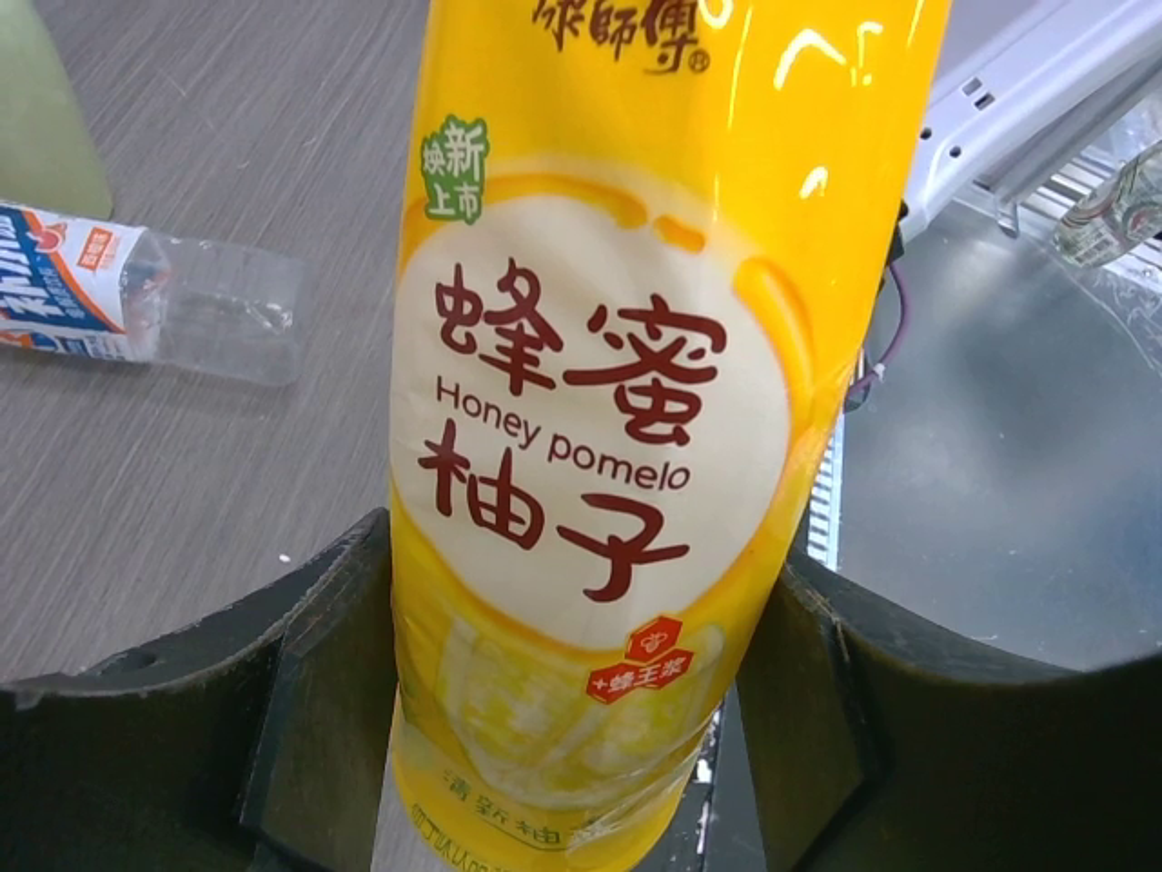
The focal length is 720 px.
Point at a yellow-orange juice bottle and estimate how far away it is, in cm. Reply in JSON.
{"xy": [656, 186], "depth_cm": 6.9}
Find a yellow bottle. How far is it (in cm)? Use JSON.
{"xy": [49, 164], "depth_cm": 35.8}
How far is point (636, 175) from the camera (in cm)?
7.0
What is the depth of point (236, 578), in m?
0.353
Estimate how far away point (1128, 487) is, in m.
0.582
